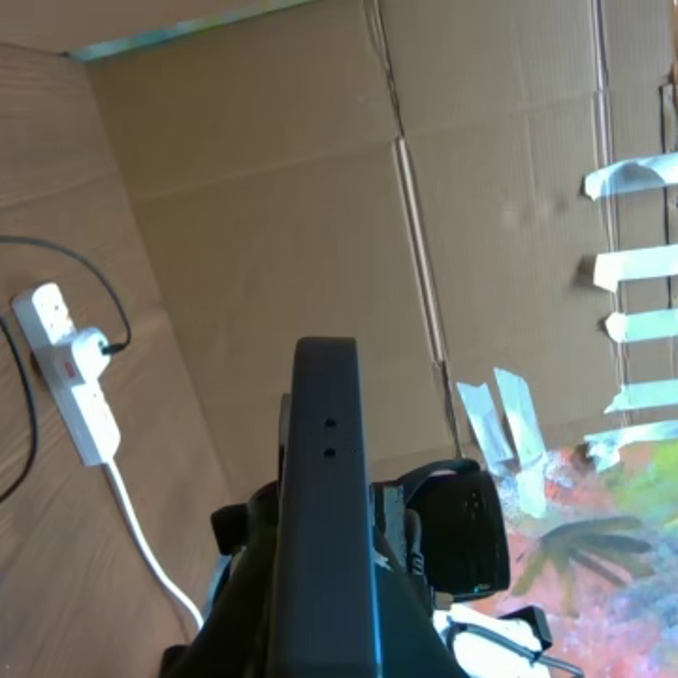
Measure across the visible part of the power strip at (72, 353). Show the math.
Physical size ≈ 20.3 cm
Endpoints: (42, 286), (116, 451)
Apparent size = sqrt((116 - 42)^2 + (451 - 286)^2) = 181 px
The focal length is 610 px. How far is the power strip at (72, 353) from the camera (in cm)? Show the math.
Depth = focal length * physical size / apparent size = 610 * 20.3 / 181 = 68.4 cm
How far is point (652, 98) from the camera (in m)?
0.890
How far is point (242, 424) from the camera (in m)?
1.112
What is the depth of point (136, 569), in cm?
74.7
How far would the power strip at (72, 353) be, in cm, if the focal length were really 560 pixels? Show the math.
Depth = focal length * physical size / apparent size = 560 * 20.3 / 181 = 62.8 cm
